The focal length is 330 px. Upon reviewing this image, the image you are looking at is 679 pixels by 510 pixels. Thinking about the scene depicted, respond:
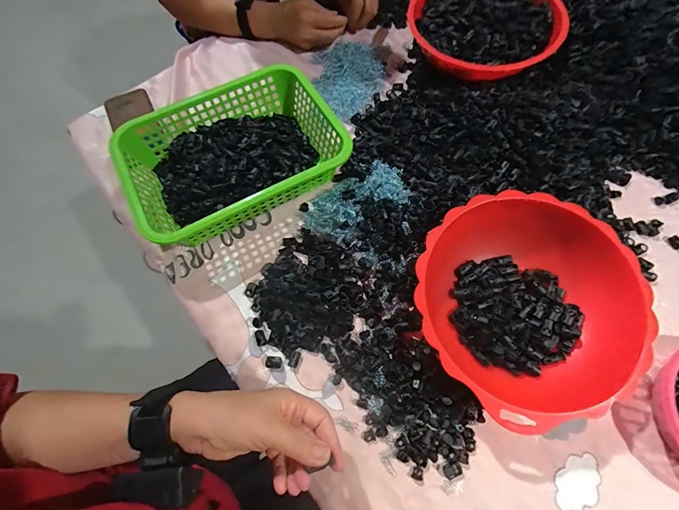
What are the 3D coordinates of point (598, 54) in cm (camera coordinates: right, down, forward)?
(41.4, -32.1, 53.5)

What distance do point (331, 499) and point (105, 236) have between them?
1.215 metres

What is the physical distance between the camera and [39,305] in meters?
1.169

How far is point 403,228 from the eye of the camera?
452 mm

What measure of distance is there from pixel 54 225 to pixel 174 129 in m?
0.942

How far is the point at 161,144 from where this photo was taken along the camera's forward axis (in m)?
0.492

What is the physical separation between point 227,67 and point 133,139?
254mm

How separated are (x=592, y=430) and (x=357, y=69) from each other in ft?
2.070

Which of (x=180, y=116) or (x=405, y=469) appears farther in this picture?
(x=180, y=116)

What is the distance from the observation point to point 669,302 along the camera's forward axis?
443mm

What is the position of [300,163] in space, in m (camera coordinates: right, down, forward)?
(-0.060, -0.142, 0.518)

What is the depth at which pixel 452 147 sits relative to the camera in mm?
513

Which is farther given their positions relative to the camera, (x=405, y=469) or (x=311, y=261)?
(x=311, y=261)

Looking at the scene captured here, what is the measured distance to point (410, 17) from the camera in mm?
564

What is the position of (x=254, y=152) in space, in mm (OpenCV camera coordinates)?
(-123, -149, 485)

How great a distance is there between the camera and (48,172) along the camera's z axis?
1.011 m

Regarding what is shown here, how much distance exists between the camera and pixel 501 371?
39.0cm

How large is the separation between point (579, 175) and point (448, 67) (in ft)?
0.862

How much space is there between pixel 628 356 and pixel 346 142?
408 mm

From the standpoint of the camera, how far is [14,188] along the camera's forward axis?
1.014 m
